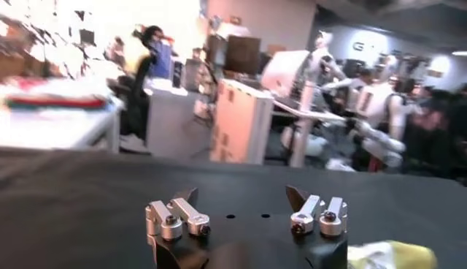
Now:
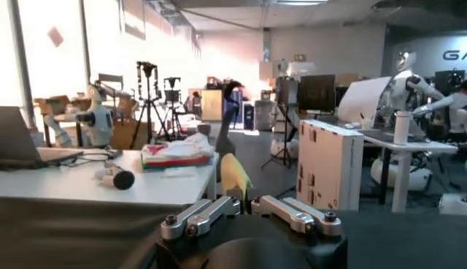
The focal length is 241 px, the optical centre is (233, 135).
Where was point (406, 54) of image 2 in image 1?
[323, 33]
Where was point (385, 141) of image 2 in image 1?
[292, 108]
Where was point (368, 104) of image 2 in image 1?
[286, 74]
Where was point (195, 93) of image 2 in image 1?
[118, 39]
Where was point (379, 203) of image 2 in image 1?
[284, 165]
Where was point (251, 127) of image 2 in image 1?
[178, 85]
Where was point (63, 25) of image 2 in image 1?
out of view
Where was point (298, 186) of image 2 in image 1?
[212, 145]
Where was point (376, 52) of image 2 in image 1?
[304, 30]
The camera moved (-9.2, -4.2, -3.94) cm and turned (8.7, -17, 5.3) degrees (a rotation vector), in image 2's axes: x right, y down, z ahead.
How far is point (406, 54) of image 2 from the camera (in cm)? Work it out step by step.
In image 1: (323, 33)
Lens distortion: small
With the camera's turn undone = (323, 33) rotated by (-8.7, 17, -5.3) degrees = (399, 49)
Parallax in x = 399 - 406 = -7 px, too small to triangulate
Depth by eye ≈ 261.9 cm
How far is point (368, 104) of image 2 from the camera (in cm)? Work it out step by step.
In image 1: (286, 74)
Lens distortion: small
With the camera's turn undone = (286, 74) rotated by (-8.7, 17, -5.3) degrees = (361, 99)
Parallax in x = 361 - 368 = -7 px, too small to triangulate
Depth by eye ≈ 237.4 cm
